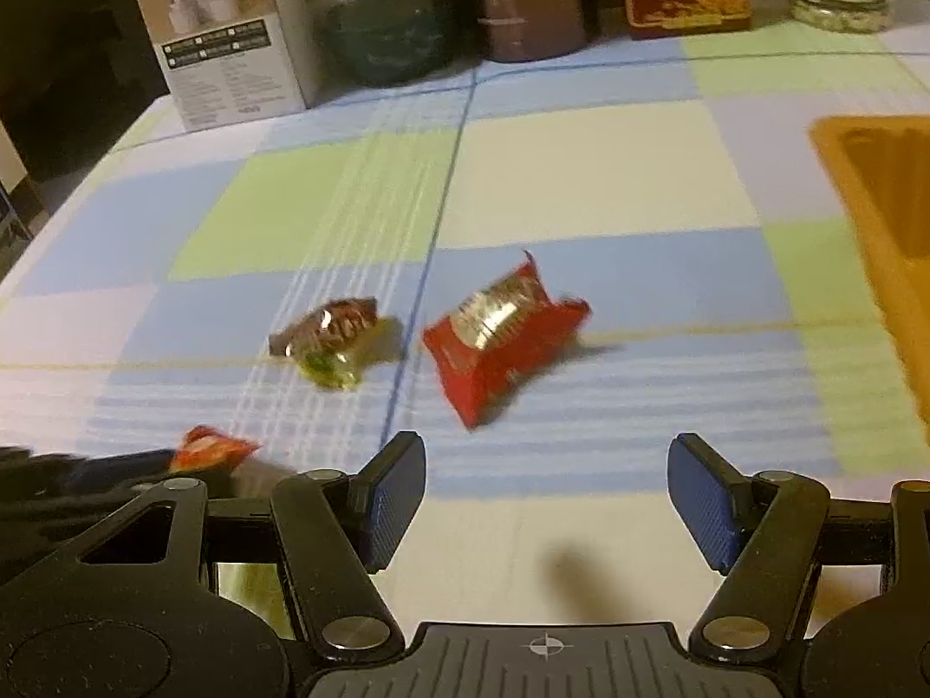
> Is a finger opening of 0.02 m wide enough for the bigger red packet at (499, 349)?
nope
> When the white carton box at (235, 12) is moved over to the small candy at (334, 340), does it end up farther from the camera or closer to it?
closer
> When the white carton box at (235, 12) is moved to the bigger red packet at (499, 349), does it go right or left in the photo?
right
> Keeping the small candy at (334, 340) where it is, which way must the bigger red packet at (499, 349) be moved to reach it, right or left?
left
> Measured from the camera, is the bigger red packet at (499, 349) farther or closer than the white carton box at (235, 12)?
closer
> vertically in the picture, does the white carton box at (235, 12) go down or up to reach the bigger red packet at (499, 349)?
down
